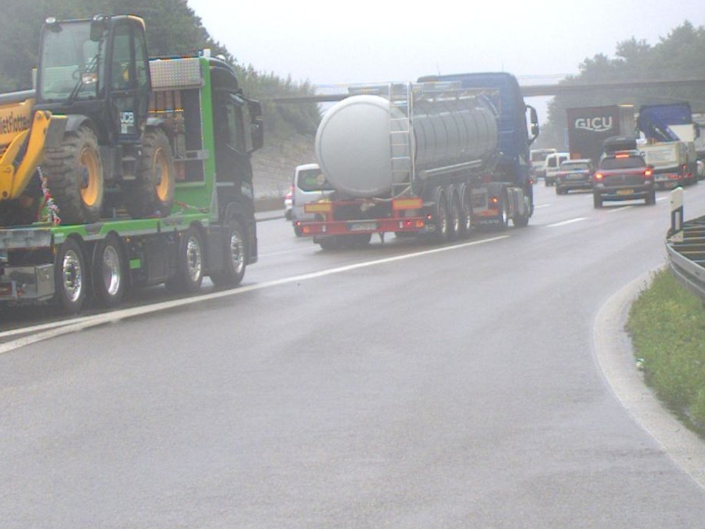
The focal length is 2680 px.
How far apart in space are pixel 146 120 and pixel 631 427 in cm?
1729

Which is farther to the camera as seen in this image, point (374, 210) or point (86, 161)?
point (374, 210)

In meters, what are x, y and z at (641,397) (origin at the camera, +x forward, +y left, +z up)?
(18.99, -2.04, -0.94)

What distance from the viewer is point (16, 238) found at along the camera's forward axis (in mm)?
28912

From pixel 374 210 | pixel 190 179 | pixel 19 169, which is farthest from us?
pixel 374 210

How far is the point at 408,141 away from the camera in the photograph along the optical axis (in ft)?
171

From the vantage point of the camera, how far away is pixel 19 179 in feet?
103

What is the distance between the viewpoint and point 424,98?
2048 inches

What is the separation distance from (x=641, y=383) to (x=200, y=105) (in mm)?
16919

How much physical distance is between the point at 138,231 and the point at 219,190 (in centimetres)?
434

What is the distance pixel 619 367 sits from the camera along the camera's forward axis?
22139 millimetres

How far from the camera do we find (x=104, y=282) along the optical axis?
31488 millimetres

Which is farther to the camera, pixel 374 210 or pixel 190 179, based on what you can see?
pixel 374 210

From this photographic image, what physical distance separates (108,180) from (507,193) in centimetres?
2665

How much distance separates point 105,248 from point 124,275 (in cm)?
165

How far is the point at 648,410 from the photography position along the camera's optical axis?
58.9 feet

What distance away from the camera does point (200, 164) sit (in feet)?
120

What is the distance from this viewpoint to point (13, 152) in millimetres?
32254

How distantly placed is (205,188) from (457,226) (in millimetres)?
16394

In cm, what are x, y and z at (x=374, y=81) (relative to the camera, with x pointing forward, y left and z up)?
(5320, -44, 359)

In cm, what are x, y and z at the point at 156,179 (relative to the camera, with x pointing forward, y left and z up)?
(3412, 249, 108)

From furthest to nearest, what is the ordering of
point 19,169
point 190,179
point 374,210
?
point 374,210
point 190,179
point 19,169
